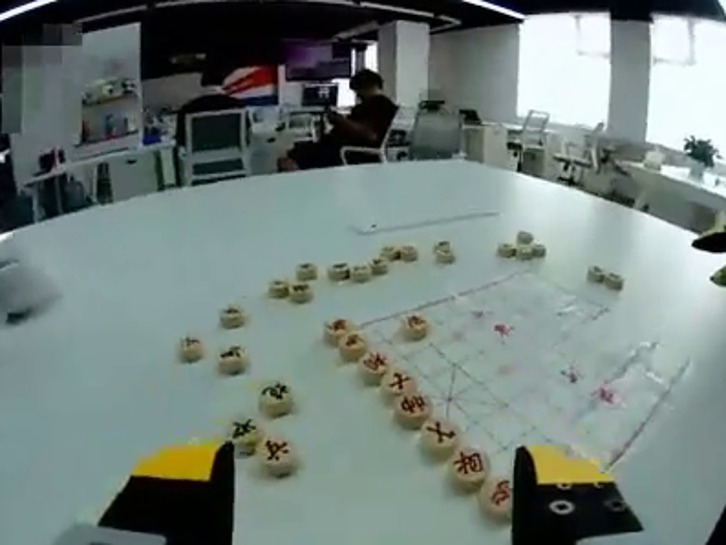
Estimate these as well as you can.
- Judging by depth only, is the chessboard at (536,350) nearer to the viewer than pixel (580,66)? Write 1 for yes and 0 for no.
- 1
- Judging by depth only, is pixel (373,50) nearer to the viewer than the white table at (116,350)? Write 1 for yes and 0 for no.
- 0
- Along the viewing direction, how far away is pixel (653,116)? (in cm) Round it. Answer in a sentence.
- Relative to the camera, pixel (653,116) sits at a depth of 334 cm.
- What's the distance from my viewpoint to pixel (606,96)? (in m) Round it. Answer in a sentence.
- Pixel (606,96) is at a depth of 3.83 m.
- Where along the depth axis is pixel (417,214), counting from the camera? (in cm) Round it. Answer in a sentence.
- The camera sees pixel (417,214) at a depth of 70 cm.
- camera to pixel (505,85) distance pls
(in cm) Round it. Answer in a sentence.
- Pixel (505,85) has a depth from the camera of 509 cm.
